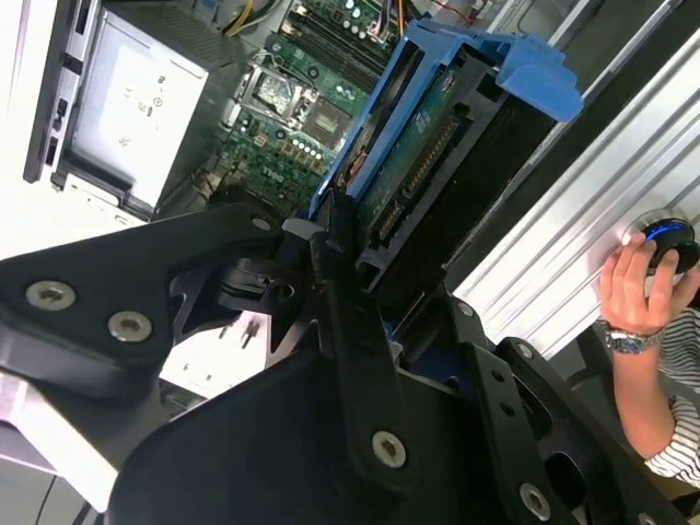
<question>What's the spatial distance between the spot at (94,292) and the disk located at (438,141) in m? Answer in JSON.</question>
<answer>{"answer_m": 0.082}</answer>
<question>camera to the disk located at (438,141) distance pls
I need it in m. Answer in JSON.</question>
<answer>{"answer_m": 0.108}</answer>
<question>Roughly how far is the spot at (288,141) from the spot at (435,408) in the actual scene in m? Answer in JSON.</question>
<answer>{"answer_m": 0.433}</answer>
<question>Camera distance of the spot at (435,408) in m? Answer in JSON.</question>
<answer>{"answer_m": 0.084}</answer>
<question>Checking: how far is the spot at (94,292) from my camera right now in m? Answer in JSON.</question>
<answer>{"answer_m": 0.069}</answer>
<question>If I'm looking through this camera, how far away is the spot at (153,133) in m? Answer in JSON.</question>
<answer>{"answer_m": 0.341}</answer>
